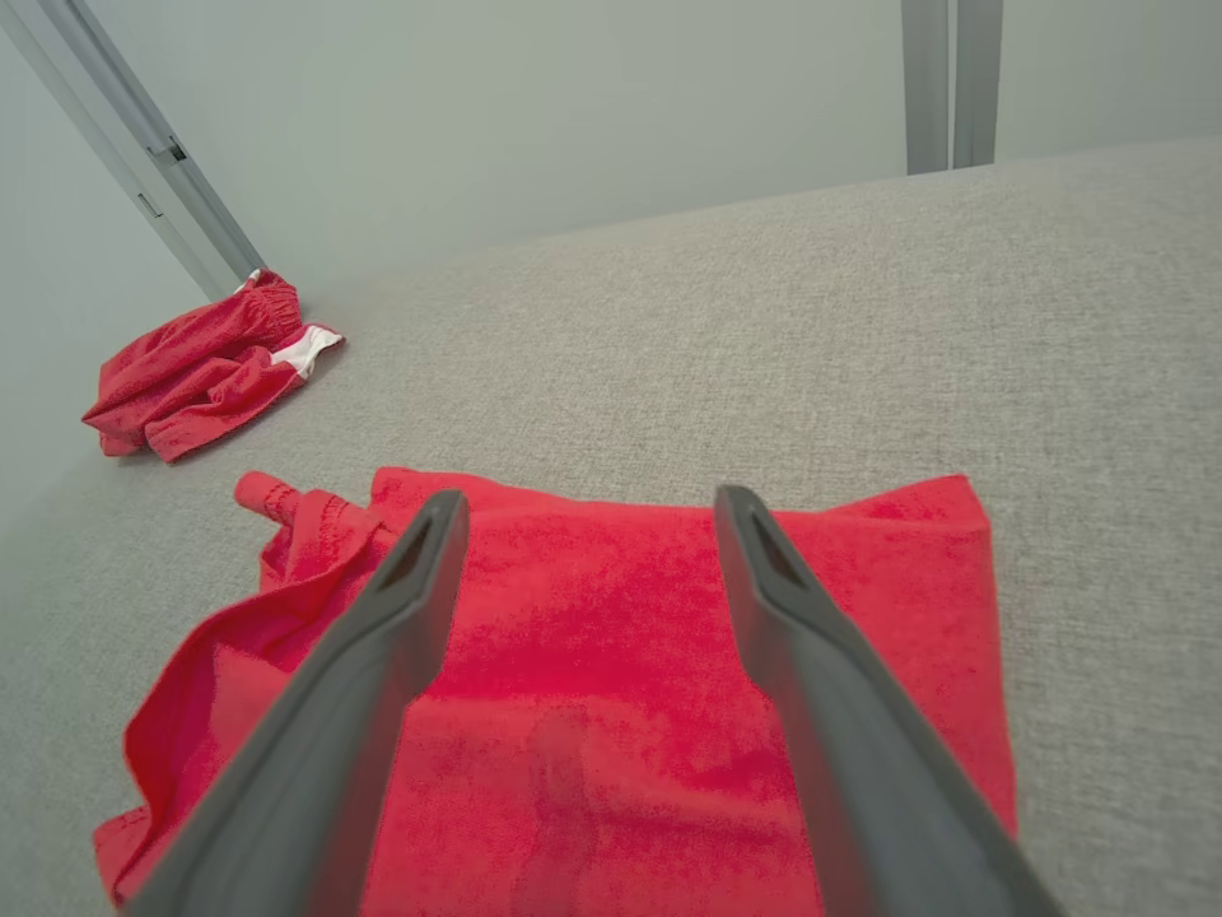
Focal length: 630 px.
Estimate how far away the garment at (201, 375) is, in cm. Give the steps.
Physical size ≈ 13.8 cm
Opposite edges: (99, 433), (300, 319)
Apparent size = √((300 − 99)² + (433 − 319)²) = 231 px
Depth = focal length × physical size ÷ apparent size = 630 × 13.8 ÷ 231 = 37.6 cm
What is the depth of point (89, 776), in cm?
23.9
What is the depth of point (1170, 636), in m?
0.135
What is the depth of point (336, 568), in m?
0.183
